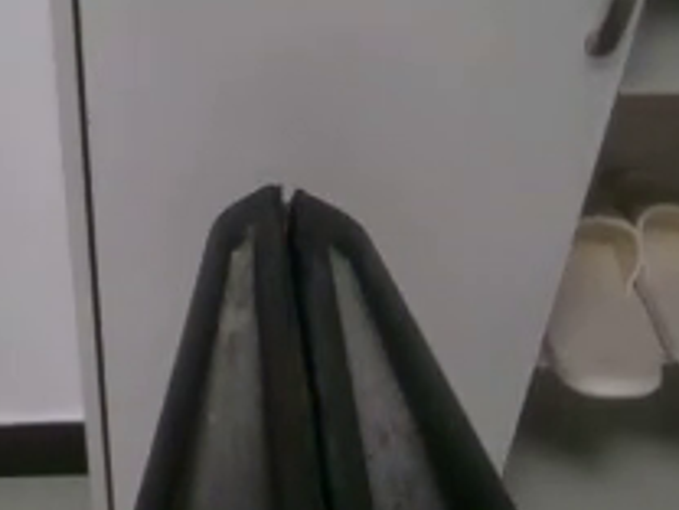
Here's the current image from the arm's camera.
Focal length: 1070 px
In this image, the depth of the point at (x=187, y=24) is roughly 41.2 cm.
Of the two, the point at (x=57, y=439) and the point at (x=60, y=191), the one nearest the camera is the point at (x=60, y=191).
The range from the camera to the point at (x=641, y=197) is 78.2 cm.
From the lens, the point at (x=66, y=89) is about 41.5 cm away.
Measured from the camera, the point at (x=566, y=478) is 85.5 cm away.
